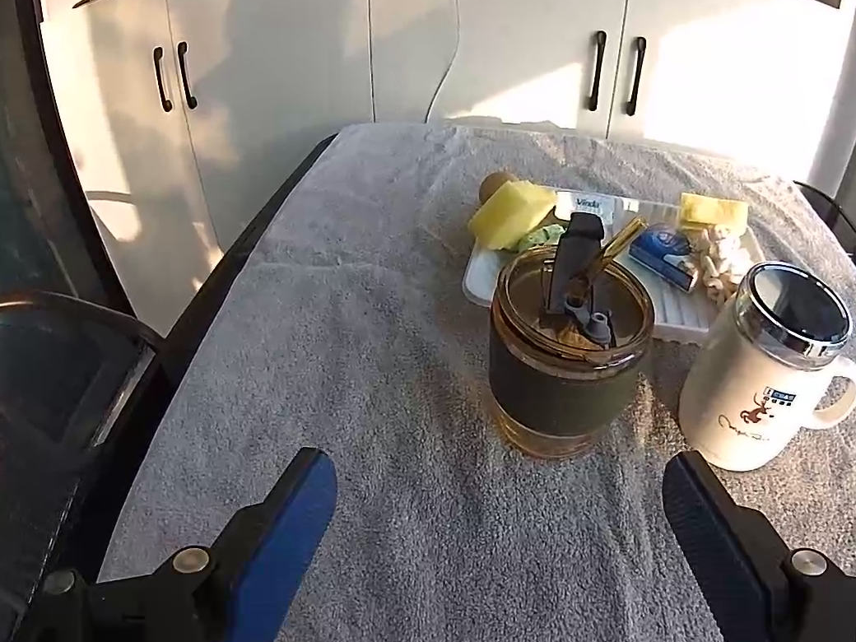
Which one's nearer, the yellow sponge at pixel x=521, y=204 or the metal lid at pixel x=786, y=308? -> metal lid
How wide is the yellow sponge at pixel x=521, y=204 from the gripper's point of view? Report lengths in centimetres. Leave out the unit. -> 4.2
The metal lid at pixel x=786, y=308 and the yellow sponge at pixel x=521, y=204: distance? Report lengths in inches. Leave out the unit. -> 8.3
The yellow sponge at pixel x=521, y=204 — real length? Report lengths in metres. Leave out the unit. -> 0.067
